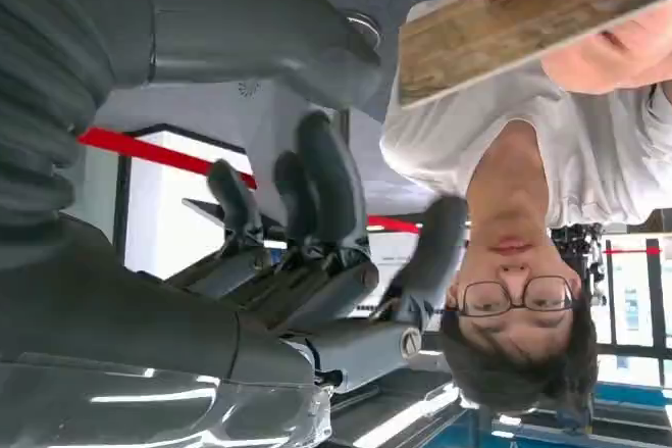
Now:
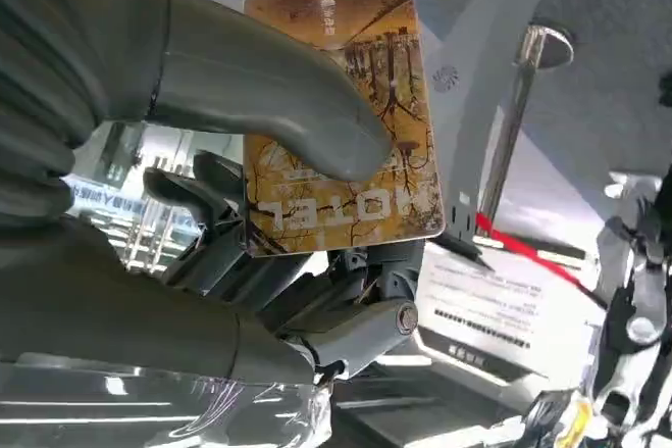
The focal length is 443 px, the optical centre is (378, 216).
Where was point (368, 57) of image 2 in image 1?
out of view
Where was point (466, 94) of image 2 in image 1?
[272, 95]
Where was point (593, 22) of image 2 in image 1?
[384, 4]
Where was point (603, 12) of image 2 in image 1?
out of view
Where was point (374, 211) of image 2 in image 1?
out of view
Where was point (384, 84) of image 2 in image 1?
out of view
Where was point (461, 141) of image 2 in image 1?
[279, 139]
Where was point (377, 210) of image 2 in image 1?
out of view
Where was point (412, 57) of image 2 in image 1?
out of view
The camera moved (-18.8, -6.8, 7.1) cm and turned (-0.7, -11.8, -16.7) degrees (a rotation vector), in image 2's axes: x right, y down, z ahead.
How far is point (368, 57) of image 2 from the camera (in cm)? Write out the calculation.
In image 1: out of view, so can't triangulate
Depth ≈ 11.9 cm
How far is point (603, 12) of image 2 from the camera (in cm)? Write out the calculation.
In image 1: out of view, so can't triangulate
Depth ≈ 167.6 cm
